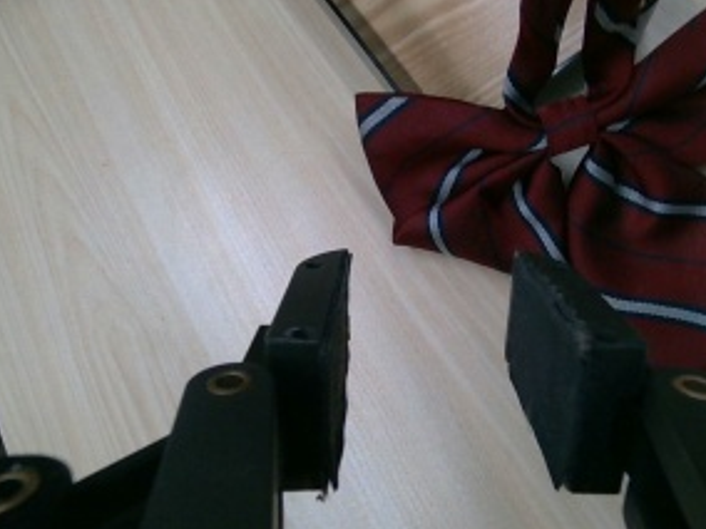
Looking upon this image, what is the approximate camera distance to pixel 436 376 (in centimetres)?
20.1

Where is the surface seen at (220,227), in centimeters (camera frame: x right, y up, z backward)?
(-5.7, 1.6, -23.6)

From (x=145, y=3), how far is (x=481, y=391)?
24.2 cm

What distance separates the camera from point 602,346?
67 millimetres

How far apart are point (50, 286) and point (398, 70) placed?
187 millimetres

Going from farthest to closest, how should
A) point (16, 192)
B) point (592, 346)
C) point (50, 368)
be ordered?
point (16, 192) → point (50, 368) → point (592, 346)

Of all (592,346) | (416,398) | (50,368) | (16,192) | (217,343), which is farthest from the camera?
(16,192)

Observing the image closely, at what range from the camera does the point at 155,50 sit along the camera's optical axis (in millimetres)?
261

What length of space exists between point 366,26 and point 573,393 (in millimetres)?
192

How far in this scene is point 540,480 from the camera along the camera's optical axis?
0.19 m

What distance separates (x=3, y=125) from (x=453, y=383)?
25.9cm

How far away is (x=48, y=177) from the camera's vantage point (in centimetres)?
26.8

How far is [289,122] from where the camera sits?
0.770ft

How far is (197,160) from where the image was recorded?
245 millimetres

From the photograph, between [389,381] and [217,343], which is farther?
[217,343]

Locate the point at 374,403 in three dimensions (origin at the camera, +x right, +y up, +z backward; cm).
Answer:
(0.8, -5.3, -20.6)

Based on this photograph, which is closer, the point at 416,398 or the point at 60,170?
the point at 416,398

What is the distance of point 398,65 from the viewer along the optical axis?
0.21 meters

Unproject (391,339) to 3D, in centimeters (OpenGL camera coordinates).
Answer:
(1.5, -2.9, -20.8)

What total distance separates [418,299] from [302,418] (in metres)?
0.14

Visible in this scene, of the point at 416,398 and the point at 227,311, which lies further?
the point at 227,311

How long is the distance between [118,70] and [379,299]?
0.571ft

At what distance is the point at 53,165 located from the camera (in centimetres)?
26.8
